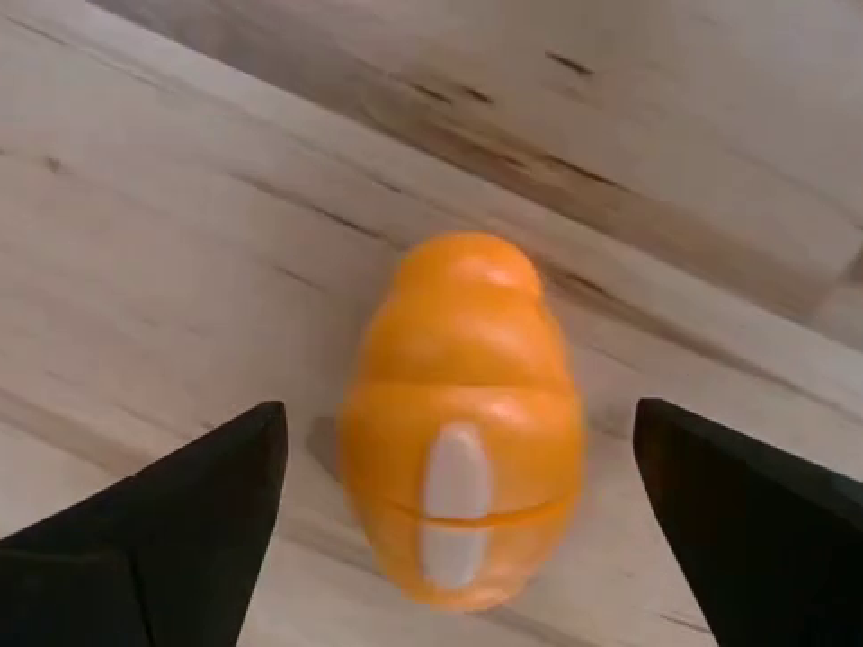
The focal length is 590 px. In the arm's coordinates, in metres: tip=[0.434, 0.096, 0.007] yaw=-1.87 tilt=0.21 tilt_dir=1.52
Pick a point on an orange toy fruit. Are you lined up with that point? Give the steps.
Orange toy fruit: at (462, 437)
Where the gripper would land: (468, 424)
Offset right in the image ≈ 0.001 m
Offset up in the image ≈ 0.011 m, after correcting for the viewing angle (in raw pixels, the point is below the landing spot)
Image right, in the arm's axes = (cos(yaw), sin(yaw)) = (cos(-1.87), sin(-1.87)) = (-0.295, -0.956)
Image up, in the arm's axes = (-sin(yaw), cos(yaw)) = (0.956, -0.295)
Move = offset right · image right + offset up · image up = 0.001 · (-0.295, -0.956) + 0.011 · (0.956, -0.295) = (0.010, -0.004) m
Goal = tip + move = (0.434, 0.096) + (0.010, -0.004) = (0.444, 0.092) m
Length of the move = √(0.010² + (-0.004)²) = 0.011 m
Lined up (within 0.02 m)? 0.011 < 0.02, so yes
